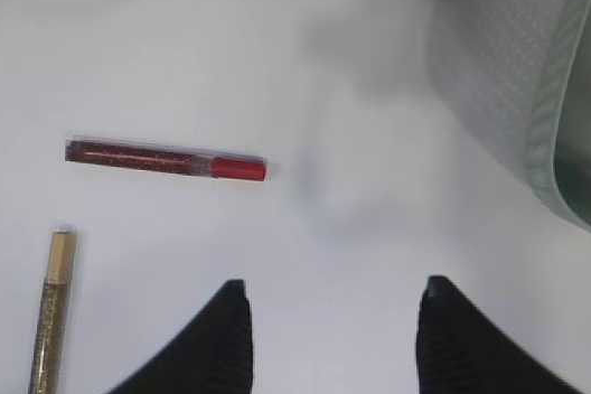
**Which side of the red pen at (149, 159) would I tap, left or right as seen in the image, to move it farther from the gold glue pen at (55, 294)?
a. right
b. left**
b

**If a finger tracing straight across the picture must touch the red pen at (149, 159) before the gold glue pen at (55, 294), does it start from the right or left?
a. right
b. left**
a

